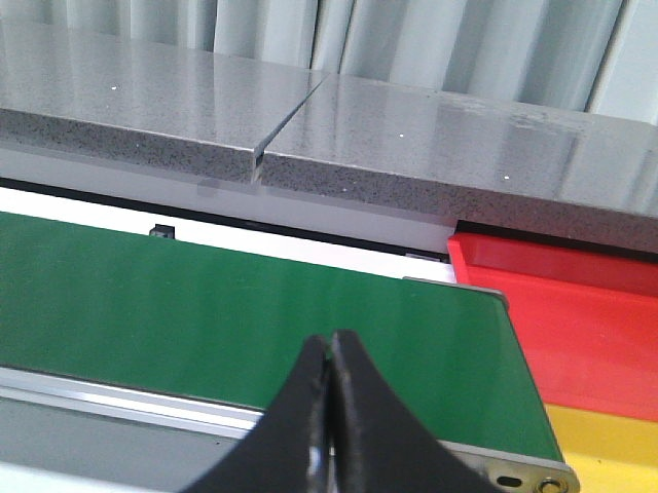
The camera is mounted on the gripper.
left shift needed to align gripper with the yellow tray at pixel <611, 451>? No
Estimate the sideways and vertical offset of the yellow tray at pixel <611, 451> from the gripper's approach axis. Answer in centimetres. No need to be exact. Shift 18 cm to the right and 17 cm down.
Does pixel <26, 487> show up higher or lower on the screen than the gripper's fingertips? Pixel <26, 487> is lower in the photo.
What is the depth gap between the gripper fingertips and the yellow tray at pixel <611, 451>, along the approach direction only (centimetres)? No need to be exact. Estimated 15 cm.
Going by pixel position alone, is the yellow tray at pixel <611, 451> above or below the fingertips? In the image, the yellow tray at pixel <611, 451> is below the fingertips.
